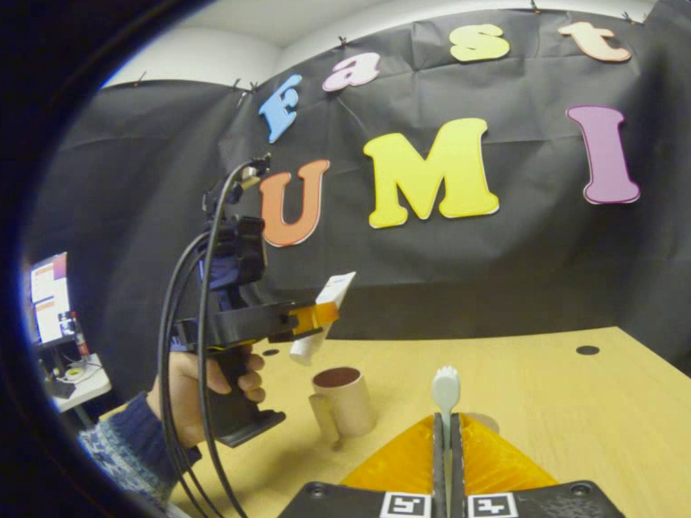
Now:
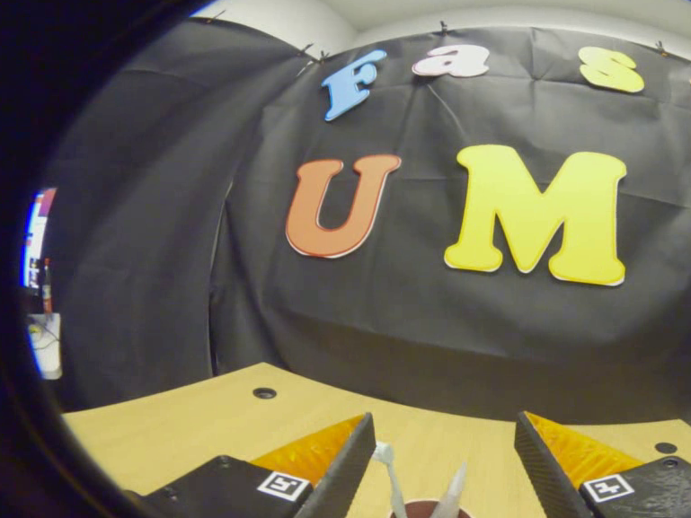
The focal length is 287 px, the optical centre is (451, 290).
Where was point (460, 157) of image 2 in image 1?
[365, 150]
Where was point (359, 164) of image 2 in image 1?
[301, 171]
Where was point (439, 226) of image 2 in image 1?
[363, 201]
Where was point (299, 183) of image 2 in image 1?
[263, 196]
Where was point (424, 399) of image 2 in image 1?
[381, 329]
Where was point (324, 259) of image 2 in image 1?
[293, 245]
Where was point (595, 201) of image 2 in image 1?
[465, 155]
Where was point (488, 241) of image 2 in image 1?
[395, 204]
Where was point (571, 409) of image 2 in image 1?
[492, 319]
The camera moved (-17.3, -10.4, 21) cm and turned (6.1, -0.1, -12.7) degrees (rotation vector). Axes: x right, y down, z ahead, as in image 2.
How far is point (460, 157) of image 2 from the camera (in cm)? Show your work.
In image 1: (365, 150)
Lens distortion: too large to triangulate
Depth by eye ≈ 59.3 cm
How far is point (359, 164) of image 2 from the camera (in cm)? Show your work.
In image 1: (301, 171)
Lens distortion: too large to triangulate
Depth by eye ≈ 66.1 cm
